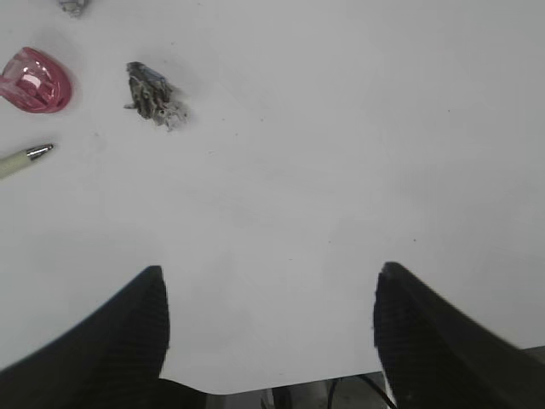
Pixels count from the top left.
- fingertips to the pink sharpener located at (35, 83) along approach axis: 0.186 meters.
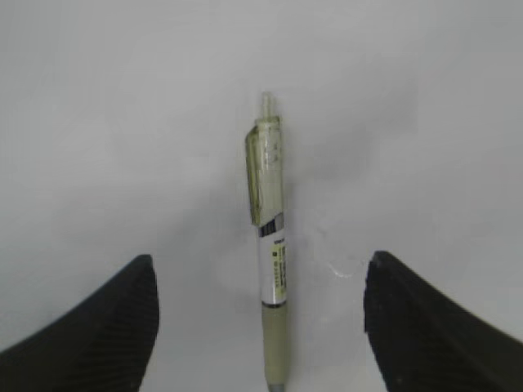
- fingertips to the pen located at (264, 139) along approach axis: 0.066 meters.
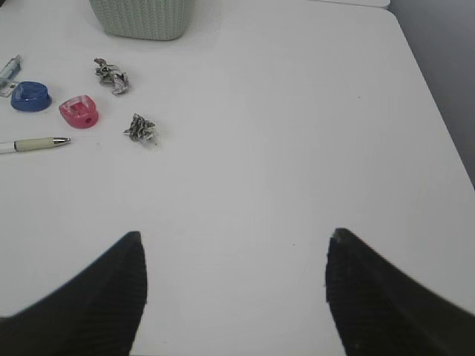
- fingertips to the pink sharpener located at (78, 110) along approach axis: 0.323 meters.
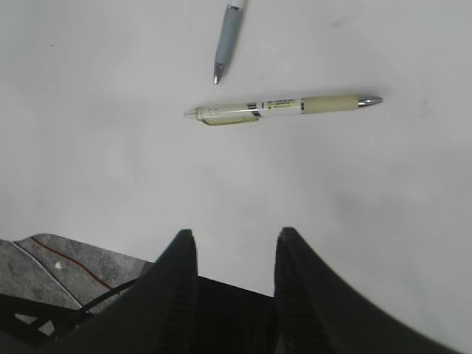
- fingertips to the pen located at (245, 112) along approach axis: 0.169 meters.
